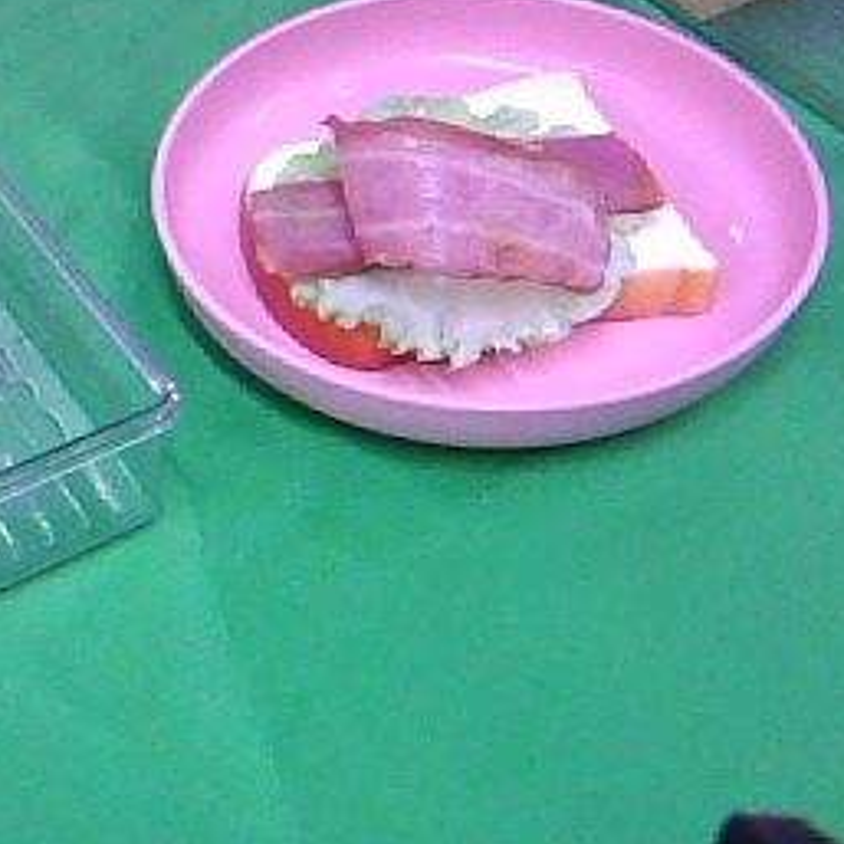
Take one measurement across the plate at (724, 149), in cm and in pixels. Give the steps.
True size ~ 20.8 cm
Opposite edges: (155, 215), (829, 215)
Size in the image = 829 - 155 = 674 px
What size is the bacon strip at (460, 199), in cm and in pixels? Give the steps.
True size ~ 8.1 cm
Opposite edges: (342, 186), (606, 215)
Size in the image = sqrt((606 - 342)**2 + (215 - 186)**2) = 266 px
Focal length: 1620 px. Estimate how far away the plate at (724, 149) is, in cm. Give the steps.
Distance = focal length * true size / size in the image = 1620 * 20.8 / 674 = 50.0 cm
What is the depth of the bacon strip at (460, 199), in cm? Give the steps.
Distance = focal length * true size / size in the image = 1620 * 8.1 / 266 = 49.3 cm
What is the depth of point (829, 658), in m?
0.43
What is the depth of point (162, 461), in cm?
46.9
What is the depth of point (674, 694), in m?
0.42
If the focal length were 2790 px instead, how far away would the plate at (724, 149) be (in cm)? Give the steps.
Distance = focal length * true size / size in the image = 2790 * 20.8 / 674 = 86.1 cm
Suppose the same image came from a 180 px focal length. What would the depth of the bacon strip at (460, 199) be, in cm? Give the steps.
Distance = focal length * true size / size in the image = 180 * 8.1 / 266 = 5.5 cm
